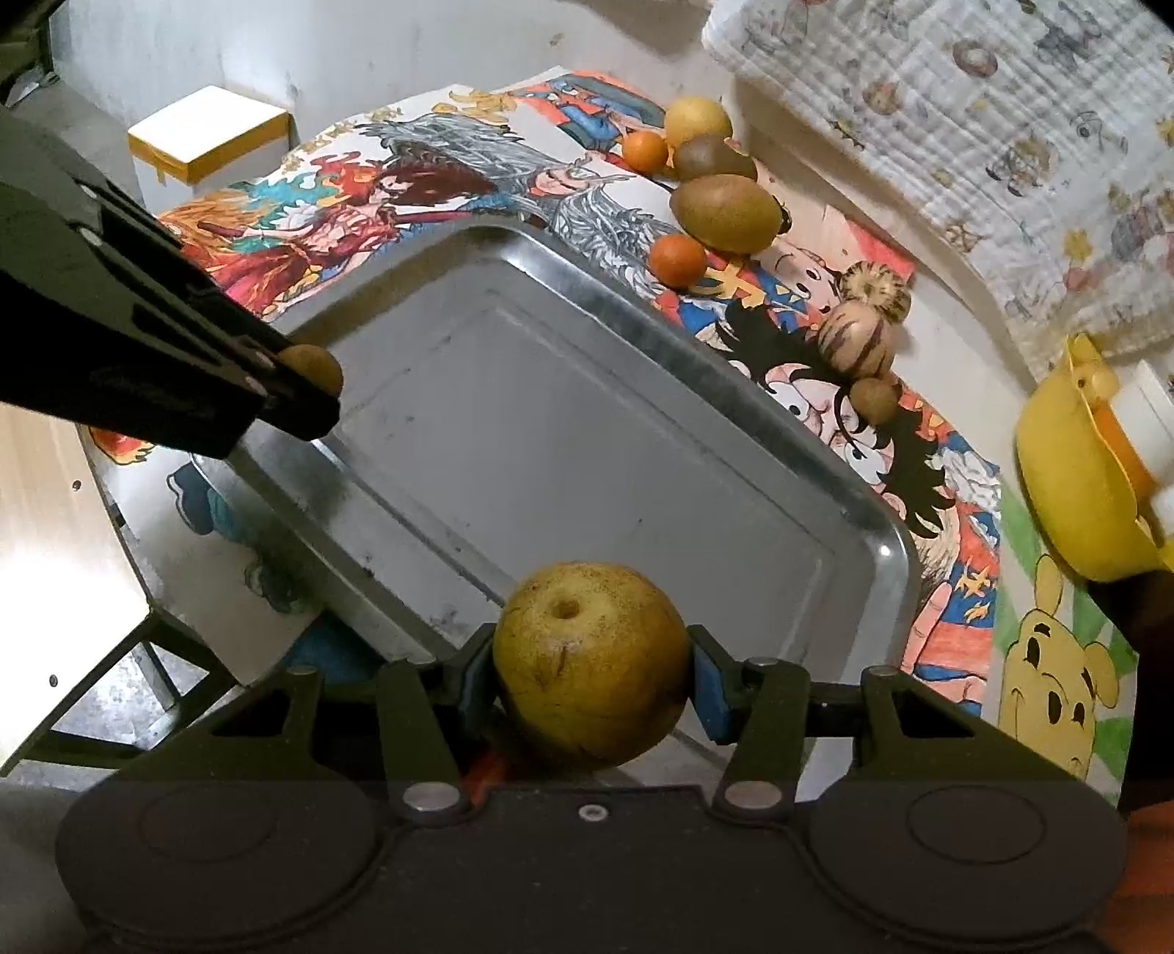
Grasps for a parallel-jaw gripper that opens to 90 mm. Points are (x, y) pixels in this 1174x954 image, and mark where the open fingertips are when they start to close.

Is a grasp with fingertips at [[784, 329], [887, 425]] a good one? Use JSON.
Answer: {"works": false, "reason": "slips"}

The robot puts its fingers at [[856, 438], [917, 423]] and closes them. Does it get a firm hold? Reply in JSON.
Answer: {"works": false, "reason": "slips"}

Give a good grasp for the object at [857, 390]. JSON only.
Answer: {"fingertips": [[798, 316], [895, 375]]}

